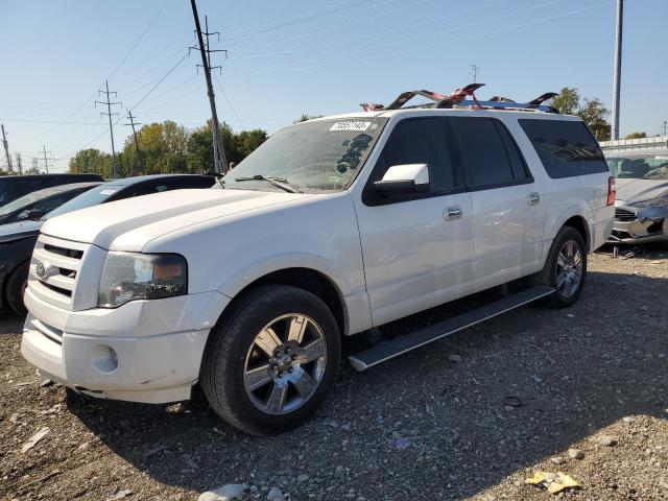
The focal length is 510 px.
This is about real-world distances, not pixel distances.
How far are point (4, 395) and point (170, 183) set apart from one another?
365 centimetres

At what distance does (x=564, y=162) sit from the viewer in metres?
5.13

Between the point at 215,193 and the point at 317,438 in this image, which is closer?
the point at 317,438

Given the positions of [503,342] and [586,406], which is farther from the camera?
[503,342]

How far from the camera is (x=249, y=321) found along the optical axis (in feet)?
9.11

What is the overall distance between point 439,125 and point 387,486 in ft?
8.93

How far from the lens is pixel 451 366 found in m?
3.96

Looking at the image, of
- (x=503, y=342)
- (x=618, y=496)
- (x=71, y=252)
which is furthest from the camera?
(x=503, y=342)

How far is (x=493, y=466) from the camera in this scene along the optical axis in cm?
271

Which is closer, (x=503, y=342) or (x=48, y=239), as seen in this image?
(x=48, y=239)

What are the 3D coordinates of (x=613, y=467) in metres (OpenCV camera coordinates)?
(1.45, 1.12, 2.67)

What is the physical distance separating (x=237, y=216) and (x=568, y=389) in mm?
2521

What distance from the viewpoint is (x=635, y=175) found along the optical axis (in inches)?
369

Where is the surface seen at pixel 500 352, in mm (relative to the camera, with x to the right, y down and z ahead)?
(1365, 835, 4219)

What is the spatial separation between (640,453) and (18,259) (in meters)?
5.87

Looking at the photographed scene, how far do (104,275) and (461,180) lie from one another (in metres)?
2.68

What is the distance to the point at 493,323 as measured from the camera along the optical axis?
4941 mm

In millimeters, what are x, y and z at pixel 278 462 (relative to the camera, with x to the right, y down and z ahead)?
(-302, 1148, 2781)

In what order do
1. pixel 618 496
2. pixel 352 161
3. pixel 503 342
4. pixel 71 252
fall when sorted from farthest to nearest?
pixel 503 342 → pixel 352 161 → pixel 71 252 → pixel 618 496

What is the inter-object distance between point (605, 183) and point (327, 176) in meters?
3.70

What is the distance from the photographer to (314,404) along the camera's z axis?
3.14 m

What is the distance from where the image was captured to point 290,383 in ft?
10.2

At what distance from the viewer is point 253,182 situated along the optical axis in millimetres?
3877
